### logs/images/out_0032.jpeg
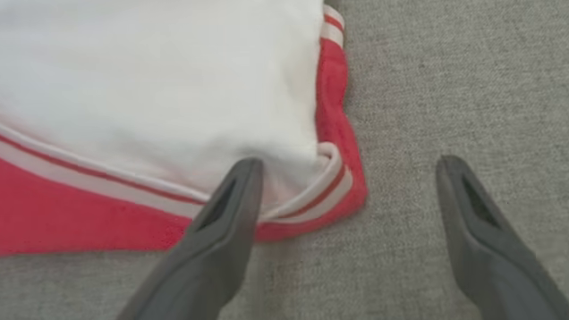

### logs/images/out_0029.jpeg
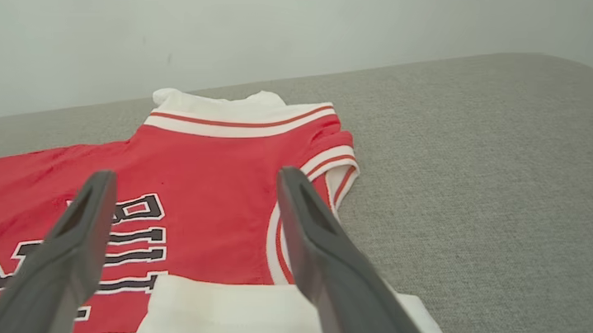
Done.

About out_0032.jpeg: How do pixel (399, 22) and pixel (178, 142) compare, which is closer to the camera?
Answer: Pixel (178, 142).
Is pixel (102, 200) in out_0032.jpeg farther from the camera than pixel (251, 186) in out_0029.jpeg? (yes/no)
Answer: No.
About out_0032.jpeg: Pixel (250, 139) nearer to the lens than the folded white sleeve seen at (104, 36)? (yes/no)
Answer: Yes.
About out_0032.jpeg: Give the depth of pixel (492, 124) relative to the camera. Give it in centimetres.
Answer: Roughly 12.1 centimeters.
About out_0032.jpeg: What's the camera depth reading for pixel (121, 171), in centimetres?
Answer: Roughly 13.2 centimeters.
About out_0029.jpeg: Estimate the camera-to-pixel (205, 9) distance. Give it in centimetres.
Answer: Roughly 57.6 centimeters.
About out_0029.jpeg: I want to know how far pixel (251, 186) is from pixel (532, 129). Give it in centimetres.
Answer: Roughly 22.1 centimeters.
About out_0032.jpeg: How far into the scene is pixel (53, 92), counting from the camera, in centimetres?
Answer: Roughly 14.2 centimeters.
